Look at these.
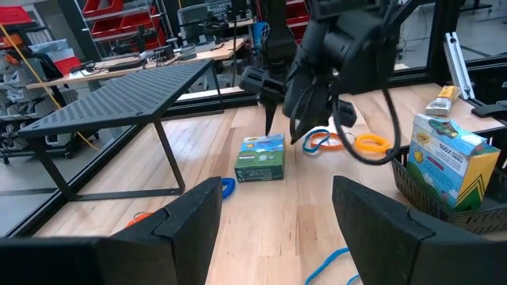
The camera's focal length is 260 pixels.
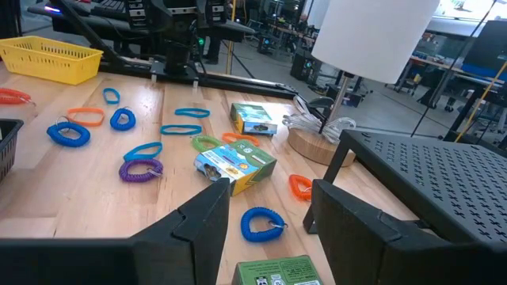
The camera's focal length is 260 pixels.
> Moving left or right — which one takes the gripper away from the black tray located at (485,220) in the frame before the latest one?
Left
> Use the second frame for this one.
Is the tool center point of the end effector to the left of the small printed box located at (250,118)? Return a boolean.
False
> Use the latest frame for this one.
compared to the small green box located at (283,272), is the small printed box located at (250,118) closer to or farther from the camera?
Farther
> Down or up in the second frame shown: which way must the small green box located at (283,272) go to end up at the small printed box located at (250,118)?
Up
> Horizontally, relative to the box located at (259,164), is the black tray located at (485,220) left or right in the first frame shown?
Right
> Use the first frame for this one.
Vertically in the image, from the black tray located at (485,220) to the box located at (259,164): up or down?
Up
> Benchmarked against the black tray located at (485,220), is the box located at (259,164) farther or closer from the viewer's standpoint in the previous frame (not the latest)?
Farther
